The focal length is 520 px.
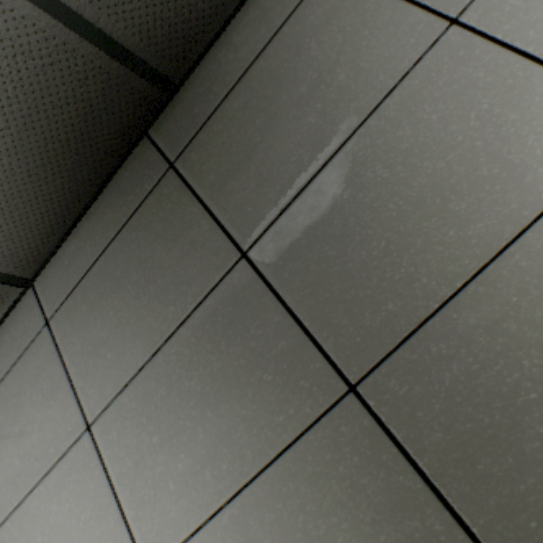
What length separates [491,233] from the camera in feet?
4.04

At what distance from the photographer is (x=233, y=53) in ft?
5.78

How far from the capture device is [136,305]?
1.75 metres

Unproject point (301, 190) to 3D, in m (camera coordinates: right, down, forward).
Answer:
(0.07, -0.23, 1.50)

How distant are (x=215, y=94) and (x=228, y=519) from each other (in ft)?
4.29

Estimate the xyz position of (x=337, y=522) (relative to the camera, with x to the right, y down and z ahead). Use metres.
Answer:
(0.13, 0.56, 1.27)

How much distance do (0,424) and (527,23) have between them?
218 centimetres

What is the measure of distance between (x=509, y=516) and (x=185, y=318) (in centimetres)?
93

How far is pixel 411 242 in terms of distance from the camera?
1.32 m

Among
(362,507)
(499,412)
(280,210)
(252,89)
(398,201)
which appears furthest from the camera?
(252,89)

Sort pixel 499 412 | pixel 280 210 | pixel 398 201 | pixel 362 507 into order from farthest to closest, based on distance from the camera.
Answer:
pixel 280 210, pixel 398 201, pixel 362 507, pixel 499 412

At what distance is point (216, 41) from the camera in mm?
1817

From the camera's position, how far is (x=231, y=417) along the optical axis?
147cm

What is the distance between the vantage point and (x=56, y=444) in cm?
181

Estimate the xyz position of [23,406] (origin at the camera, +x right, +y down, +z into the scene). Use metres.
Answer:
(-0.97, 0.53, 1.95)

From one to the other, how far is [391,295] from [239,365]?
460mm

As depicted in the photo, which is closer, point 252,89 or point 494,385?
point 494,385

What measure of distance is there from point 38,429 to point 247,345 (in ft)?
3.17

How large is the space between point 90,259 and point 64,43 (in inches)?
31.3

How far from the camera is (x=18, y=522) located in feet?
5.99

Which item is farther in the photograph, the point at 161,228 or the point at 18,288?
the point at 18,288

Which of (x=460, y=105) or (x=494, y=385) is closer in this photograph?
(x=494, y=385)

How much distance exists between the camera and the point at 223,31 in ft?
5.93
